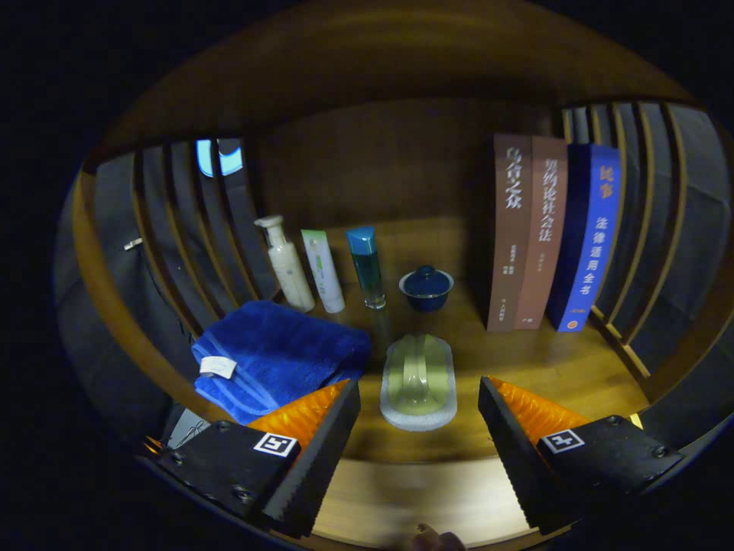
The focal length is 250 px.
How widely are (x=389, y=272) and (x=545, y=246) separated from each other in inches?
11.06

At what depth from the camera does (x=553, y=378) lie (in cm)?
18.6

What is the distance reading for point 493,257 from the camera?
0.237 meters

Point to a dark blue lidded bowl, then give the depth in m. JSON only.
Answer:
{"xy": [426, 288], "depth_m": 0.322}

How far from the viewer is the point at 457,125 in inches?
11.68

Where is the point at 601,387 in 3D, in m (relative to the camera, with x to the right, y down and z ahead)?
(0.234, 0.135, 0.145)

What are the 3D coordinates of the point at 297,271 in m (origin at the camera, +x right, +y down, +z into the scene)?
(-0.112, -0.008, 0.387)

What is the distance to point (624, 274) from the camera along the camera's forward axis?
170 millimetres

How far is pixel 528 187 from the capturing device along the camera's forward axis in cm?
18.6

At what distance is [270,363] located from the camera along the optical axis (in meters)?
0.219

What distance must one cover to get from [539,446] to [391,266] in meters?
0.403

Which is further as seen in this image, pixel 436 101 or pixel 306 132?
pixel 306 132

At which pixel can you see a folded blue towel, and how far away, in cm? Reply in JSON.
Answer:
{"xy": [276, 356], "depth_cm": 22.9}

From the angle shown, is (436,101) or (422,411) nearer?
(422,411)

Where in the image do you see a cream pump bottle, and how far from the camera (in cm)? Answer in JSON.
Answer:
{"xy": [287, 264], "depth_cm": 37.4}

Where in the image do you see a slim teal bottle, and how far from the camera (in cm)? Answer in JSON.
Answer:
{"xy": [367, 266], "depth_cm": 34.9}

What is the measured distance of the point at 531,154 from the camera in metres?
0.169

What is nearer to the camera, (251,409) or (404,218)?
(251,409)

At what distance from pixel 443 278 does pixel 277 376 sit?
25.1 centimetres

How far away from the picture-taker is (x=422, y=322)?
1.079 feet

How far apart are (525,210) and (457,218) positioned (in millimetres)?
180

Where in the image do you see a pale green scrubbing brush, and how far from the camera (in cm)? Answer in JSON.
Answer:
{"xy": [417, 380], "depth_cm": 18.5}

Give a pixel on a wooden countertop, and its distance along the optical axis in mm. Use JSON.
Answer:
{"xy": [536, 359], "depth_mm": 218}
